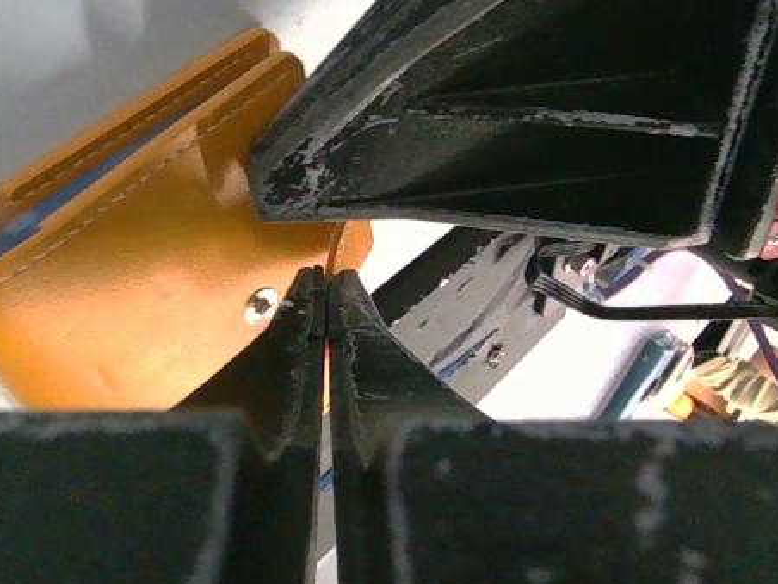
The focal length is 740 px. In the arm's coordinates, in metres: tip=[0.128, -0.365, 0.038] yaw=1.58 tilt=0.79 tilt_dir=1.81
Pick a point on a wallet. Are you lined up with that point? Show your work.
Wallet: at (105, 274)
Spot straight below the gripper: (234, 215)
Offset right in the image ~ -0.037 m
Offset up in the image ~ 0.018 m (as if seen from straight overhead; perspective puts the point's pixel below the landing spot)
Image right, in the arm's axes = (cos(yaw), sin(yaw)) = (cos(1.58), sin(1.58)) = (-0.009, 1.000)
Image up, in the arm's axes = (-sin(yaw), cos(yaw)) = (-1.000, -0.009)
Move = offset right * image right + offset up * image up = -0.037 * (-0.009, 1.000) + 0.018 * (-1.000, -0.009) = (-0.018, -0.037) m
New position = tip + move = (0.128, -0.365) + (-0.018, -0.037) = (0.110, -0.402) m
Length of the move = sqrt((-0.018)**2 + (-0.037)**2) = 0.041 m
Lined up (within 0.02 m)? 0.041 >= 0.02, so no
